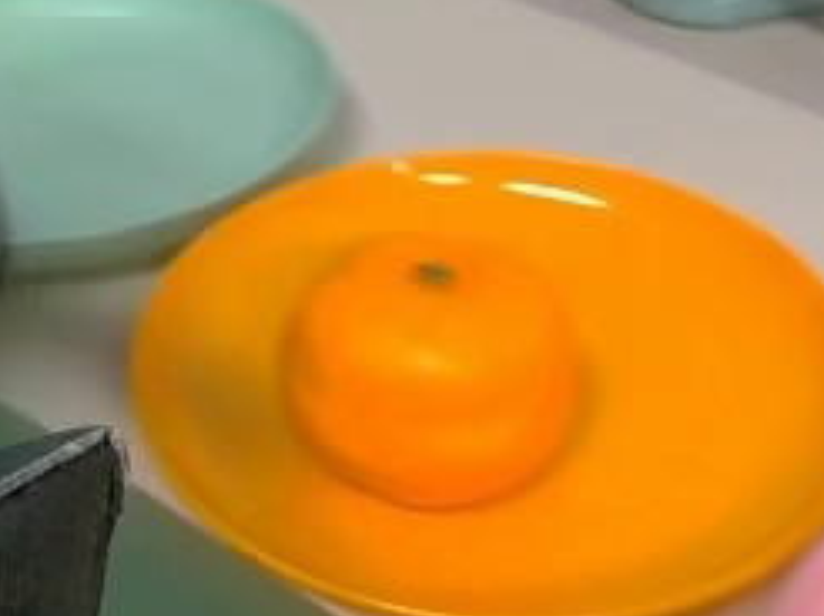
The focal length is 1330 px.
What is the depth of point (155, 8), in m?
0.534
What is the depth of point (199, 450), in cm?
33.5
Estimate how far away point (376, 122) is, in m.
0.499
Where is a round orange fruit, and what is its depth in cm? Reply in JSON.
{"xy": [430, 363], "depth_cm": 30.1}
